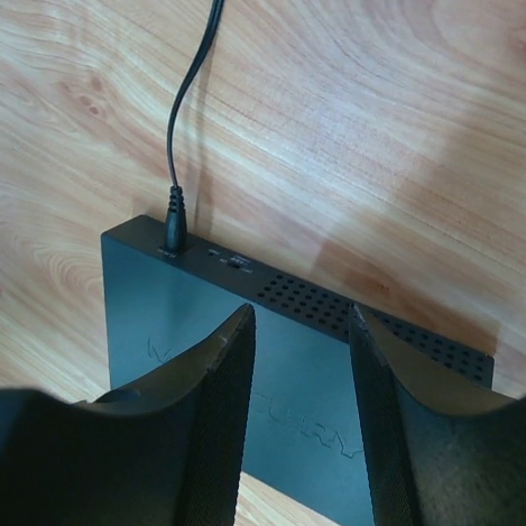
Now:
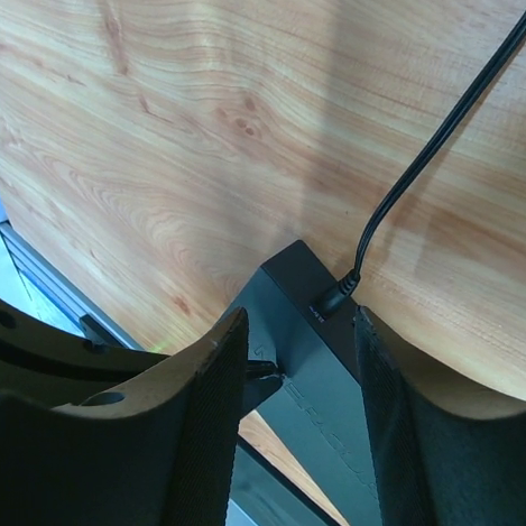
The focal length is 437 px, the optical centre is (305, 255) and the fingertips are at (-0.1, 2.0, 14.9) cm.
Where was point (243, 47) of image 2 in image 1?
[96, 29]
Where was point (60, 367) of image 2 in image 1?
out of view
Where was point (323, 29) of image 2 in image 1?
[175, 33]
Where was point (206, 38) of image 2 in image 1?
[56, 10]
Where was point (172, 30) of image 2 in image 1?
out of view
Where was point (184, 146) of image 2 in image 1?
[15, 112]
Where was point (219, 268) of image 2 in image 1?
[43, 245]
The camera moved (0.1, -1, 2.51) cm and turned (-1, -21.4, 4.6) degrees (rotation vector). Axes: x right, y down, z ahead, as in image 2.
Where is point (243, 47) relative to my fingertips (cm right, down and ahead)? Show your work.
Match in image 1: (96, 29)
Lens distortion: too large to triangulate
Depth: about 15.9 cm
Right of the camera = (x - centre x) * depth / focal length = (243 - 305) * 15.9 / 437 = -2.3 cm
Down from the camera = (y - centre y) * depth / focal length = (47 - 255) * 15.9 / 437 = -7.6 cm
From the fingertips = (right, down, depth) - fingertips = (-2.3, -7.6, 15.9) - (-0.1, 2.0, 14.9) = (-2.2, -9.6, 1.0) cm
If I closed now, would that point be between the fingertips? no
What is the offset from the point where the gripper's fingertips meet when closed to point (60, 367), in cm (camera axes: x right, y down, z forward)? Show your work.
Match in image 1: out of view, so can't triangulate
Depth: about 14.7 cm
Right of the camera: about -8.4 cm
Down from the camera: about 3.8 cm
From the fingertips = (right, down, depth) - fingertips = (-8.4, 3.8, 14.7) - (-0.1, 2.0, 14.9) = (-8.3, 1.8, -0.2) cm
If I closed now, would that point be between the fingertips? no
